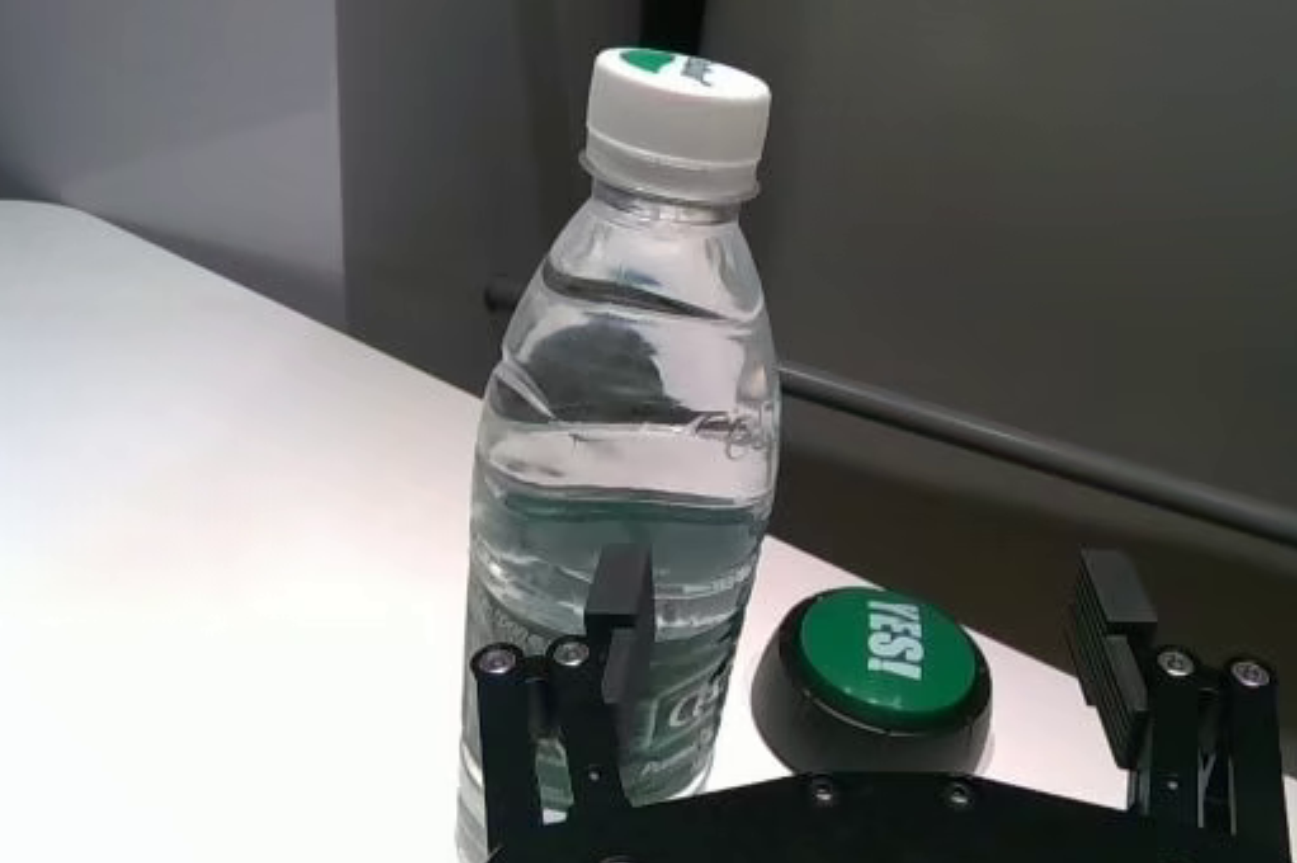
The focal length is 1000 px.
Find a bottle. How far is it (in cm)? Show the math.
Pixel: (630, 415)
Edges: (485, 400), (778, 449)
Apparent size = √((778 − 485)² + (449 − 400)²) = 297 px
True size ≈ 5.4 cm
Distance from the camera = focal length × true size ÷ apparent size = 1000 × 5.4 ÷ 297 = 18.2 cm
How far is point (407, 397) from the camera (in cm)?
48.6
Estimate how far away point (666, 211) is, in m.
0.160
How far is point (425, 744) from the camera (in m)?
0.310
